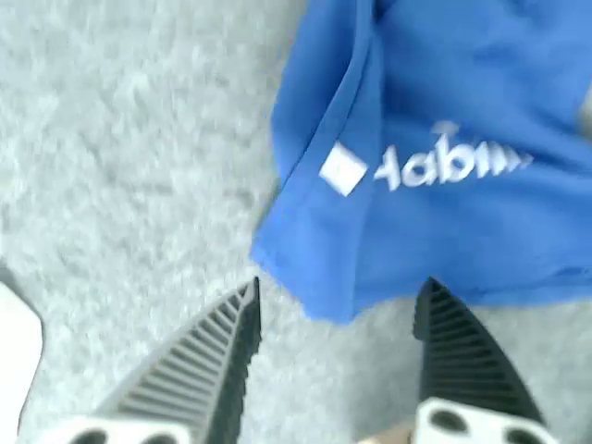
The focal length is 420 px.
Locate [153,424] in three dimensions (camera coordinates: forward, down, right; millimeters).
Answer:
(73, 35, -25)

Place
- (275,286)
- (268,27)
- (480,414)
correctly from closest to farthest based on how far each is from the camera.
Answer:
(480,414)
(268,27)
(275,286)

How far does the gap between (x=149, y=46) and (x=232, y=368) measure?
19.1 cm

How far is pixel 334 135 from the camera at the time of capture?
0.719 feet

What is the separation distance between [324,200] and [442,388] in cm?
15.1

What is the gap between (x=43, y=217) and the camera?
244 mm

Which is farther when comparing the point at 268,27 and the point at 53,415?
the point at 53,415

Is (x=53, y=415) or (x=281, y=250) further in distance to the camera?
(x=53, y=415)

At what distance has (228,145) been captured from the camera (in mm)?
231

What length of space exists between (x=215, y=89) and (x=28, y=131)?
0.359ft

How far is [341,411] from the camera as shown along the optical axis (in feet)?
0.851

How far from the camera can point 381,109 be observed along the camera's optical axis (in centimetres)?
21.8

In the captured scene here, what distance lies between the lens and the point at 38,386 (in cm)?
26.7

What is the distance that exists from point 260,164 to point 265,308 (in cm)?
8.5

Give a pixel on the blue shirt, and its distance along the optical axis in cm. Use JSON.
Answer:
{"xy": [444, 213], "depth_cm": 23.3}

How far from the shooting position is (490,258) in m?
0.237

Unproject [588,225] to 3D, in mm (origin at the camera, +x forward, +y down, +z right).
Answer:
(230, 1, 162)

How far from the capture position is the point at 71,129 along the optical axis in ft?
0.765
